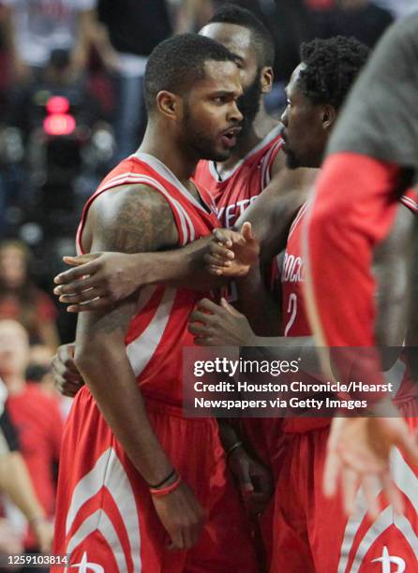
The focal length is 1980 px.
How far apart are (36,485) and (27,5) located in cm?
818

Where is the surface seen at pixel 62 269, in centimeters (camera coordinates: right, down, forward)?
(-105, -12, 1413)

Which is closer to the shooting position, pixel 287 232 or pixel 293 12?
pixel 287 232

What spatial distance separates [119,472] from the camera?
19.7 ft

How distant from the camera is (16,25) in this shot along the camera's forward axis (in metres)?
17.0

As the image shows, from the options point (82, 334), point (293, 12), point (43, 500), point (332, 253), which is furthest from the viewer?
point (293, 12)

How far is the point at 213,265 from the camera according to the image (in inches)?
224

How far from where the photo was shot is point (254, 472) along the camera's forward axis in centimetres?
634

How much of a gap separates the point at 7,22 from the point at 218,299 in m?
11.0

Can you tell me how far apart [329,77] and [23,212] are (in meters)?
9.88

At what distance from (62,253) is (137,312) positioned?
8.27 metres

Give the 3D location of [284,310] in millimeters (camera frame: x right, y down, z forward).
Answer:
(238, 75, 6246)

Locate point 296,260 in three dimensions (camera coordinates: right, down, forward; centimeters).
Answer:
(27, -8, 602)

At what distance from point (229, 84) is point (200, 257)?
25.9 inches

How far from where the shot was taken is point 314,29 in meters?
14.3

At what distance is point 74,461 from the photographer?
618 cm

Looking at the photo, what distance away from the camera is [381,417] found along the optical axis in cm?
313

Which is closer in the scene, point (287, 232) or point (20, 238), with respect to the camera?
point (287, 232)

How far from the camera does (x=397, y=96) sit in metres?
3.01

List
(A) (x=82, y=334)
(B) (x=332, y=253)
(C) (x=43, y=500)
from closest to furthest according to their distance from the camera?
(B) (x=332, y=253) < (A) (x=82, y=334) < (C) (x=43, y=500)

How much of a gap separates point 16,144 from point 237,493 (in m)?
10.4

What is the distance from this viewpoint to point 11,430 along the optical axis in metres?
8.59
